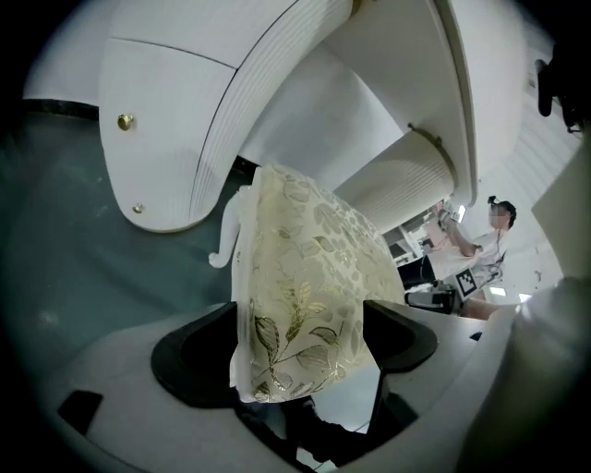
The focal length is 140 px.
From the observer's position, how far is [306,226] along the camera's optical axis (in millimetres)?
122

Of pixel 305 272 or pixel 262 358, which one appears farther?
pixel 305 272

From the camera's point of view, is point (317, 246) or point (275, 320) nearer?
point (275, 320)

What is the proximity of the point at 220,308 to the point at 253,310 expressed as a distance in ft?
0.066

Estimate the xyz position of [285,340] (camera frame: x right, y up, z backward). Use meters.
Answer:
(-0.007, -0.066, -0.077)

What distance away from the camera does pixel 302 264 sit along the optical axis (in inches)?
4.17

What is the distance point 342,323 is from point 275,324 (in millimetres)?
58

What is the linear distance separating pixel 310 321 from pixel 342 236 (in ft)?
0.289

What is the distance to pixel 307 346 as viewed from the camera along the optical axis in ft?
0.267

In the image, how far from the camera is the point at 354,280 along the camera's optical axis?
12.5 cm

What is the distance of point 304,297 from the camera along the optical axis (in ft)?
0.316

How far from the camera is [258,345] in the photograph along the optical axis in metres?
0.069

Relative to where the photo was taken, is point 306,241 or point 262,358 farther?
point 306,241

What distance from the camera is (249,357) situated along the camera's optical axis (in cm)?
6.6

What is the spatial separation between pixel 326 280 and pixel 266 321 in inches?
2.22

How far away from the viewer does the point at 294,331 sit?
0.082 meters

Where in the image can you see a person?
(489, 241)

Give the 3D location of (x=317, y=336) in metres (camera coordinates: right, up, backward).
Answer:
(0.015, -0.072, -0.088)
